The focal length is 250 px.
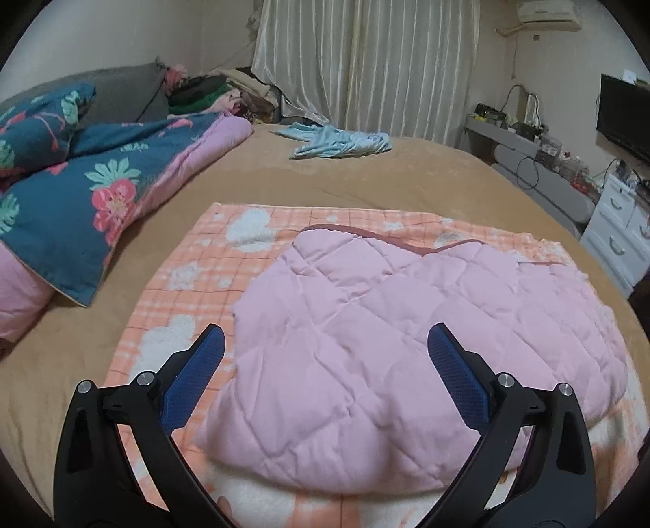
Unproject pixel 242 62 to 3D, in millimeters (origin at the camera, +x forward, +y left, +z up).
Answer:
(1769, 797, 1904)

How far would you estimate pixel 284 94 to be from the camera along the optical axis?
201.6 centimetres

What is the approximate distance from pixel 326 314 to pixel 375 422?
0.338ft

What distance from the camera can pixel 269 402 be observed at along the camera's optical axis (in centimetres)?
13.5

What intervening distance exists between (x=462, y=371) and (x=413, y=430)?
8.6 centimetres

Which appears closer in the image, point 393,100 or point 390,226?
point 390,226

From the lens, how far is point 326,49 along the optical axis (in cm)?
171.7

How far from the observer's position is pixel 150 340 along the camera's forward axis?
0.260 m

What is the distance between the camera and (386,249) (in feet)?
0.958

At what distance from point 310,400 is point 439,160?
3.816ft

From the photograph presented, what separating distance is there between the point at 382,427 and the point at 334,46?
260.2 cm

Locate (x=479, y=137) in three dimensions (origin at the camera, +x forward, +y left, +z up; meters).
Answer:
(2.069, -1.654, 1.306)

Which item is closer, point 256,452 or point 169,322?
point 256,452

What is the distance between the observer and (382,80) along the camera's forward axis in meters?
1.926

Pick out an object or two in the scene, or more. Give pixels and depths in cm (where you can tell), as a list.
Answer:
- tan bed (345, 178): 69.6 cm
- light blue garment (341, 144): 86.3 cm
- blue floral duvet (68, 195)

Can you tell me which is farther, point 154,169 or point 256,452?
point 154,169

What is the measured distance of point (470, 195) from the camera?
0.708 m

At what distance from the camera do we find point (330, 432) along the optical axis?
0.423 ft
